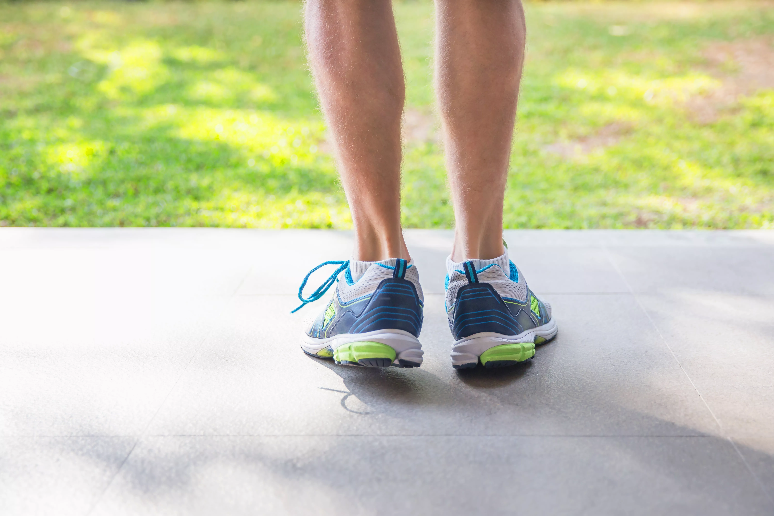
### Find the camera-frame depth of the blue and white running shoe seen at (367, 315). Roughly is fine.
The blue and white running shoe seen at (367, 315) sits about 124 centimetres away.

